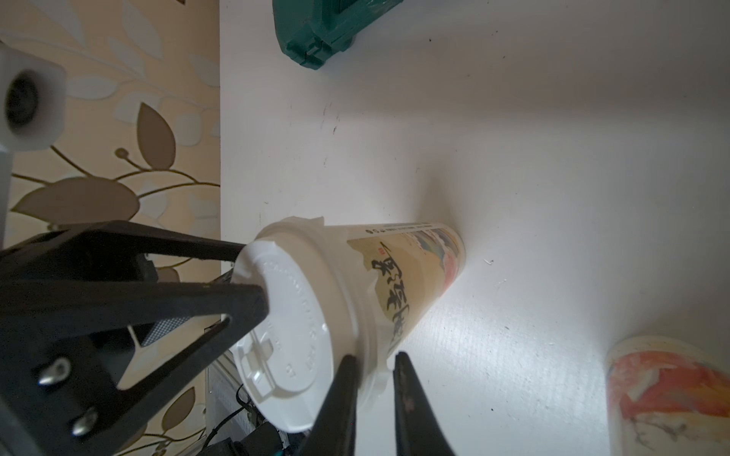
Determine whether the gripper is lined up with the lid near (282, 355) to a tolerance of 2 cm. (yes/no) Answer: No.
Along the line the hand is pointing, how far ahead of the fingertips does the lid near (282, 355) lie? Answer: 1.8 cm.
